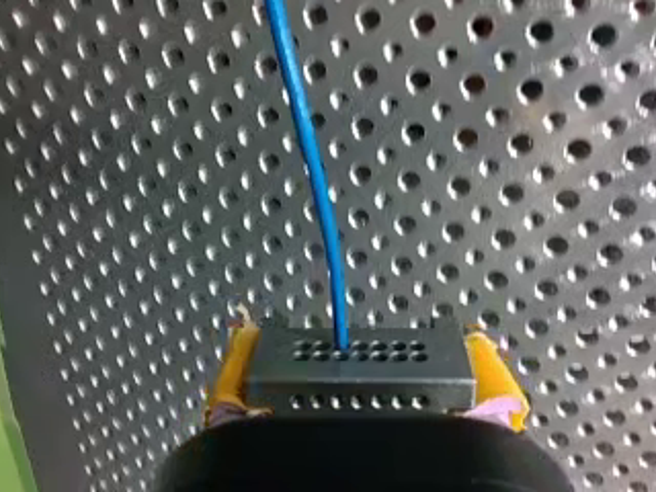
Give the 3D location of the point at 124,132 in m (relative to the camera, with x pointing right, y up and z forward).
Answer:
(-0.090, 0.050, 0.278)

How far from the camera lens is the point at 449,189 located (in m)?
0.245

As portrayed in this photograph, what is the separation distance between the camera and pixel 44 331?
35.5 centimetres

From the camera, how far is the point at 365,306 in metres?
0.282

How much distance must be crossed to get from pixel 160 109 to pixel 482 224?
144mm

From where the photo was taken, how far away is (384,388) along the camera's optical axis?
105mm

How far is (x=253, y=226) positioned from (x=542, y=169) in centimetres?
12.7

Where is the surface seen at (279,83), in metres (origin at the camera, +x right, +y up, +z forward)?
(-0.019, 0.065, 0.248)

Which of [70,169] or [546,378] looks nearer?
[546,378]

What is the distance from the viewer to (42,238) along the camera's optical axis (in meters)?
0.322

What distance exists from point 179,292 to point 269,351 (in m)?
0.207

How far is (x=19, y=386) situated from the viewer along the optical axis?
38.5 cm

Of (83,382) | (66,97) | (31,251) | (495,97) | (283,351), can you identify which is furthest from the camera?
(83,382)

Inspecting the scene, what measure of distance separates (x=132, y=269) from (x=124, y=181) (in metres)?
0.048

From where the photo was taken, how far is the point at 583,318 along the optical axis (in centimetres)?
25.3

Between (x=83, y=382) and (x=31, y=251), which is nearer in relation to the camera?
(x=31, y=251)

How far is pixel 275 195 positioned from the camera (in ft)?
0.886

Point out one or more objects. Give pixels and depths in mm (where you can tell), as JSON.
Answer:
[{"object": "grey connector block", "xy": [359, 367], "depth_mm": 107}, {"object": "blue cable", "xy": [316, 175]}]
